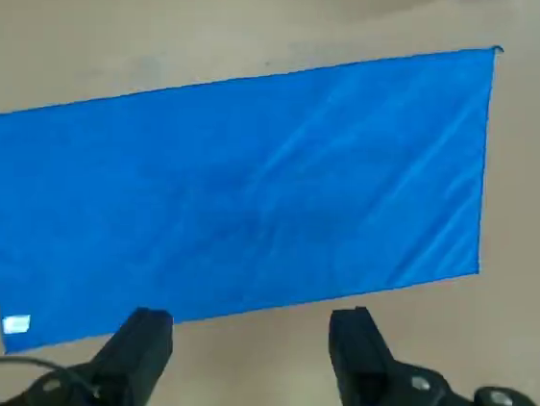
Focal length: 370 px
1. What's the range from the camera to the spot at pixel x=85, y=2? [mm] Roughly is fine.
460 mm
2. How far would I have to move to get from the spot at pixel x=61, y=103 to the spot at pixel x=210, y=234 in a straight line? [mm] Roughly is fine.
264 mm
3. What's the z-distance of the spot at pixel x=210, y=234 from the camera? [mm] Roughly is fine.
545 mm
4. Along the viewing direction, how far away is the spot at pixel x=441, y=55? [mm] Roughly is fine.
497 mm
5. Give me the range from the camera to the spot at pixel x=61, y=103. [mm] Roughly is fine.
490 mm
